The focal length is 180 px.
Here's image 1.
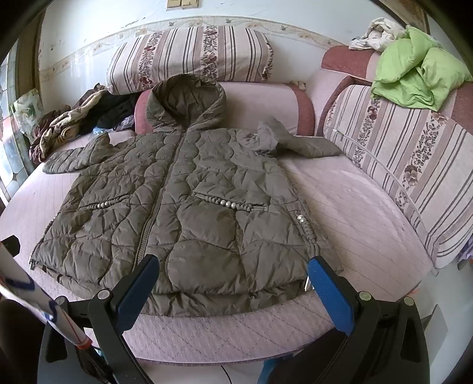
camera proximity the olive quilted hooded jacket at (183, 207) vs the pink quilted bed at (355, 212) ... olive quilted hooded jacket
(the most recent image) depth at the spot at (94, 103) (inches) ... 23
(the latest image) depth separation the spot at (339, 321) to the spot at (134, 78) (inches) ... 20
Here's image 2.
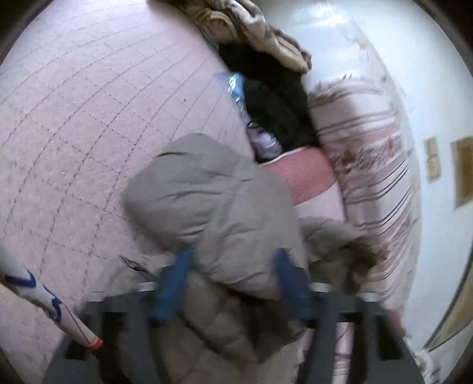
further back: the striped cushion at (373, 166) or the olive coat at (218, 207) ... striped cushion
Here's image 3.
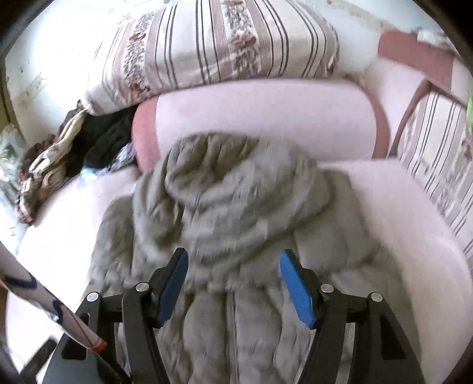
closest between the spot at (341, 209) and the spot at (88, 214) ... spot at (341, 209)
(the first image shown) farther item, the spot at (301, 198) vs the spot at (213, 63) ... spot at (213, 63)
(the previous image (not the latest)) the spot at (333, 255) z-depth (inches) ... 13
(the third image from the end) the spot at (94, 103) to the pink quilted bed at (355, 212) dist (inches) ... 44
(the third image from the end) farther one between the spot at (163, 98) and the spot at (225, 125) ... spot at (225, 125)
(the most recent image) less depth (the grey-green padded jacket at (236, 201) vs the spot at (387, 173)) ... grey-green padded jacket at (236, 201)
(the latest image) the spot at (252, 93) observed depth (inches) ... 15
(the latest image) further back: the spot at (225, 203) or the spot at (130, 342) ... spot at (225, 203)
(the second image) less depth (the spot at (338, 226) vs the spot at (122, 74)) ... spot at (122, 74)
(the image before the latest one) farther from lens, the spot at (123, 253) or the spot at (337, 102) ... spot at (337, 102)
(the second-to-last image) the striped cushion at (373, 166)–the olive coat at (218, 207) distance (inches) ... 16
